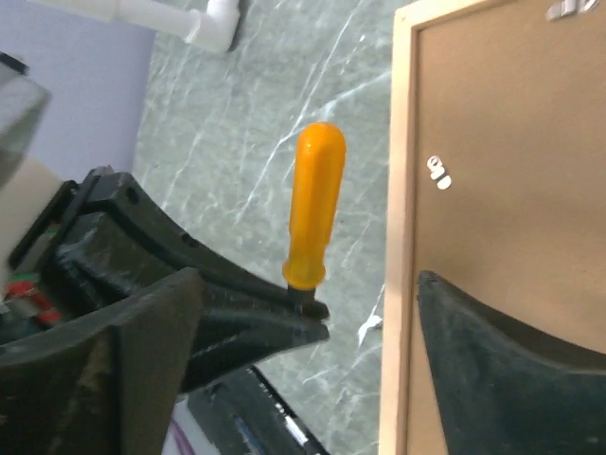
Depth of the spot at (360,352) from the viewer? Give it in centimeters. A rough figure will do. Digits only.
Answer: 32
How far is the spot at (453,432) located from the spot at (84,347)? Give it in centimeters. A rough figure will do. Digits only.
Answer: 9
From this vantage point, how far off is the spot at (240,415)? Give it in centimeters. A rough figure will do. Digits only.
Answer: 44
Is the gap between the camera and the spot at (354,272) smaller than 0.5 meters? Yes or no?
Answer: Yes.
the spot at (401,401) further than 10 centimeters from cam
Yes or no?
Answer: Yes.
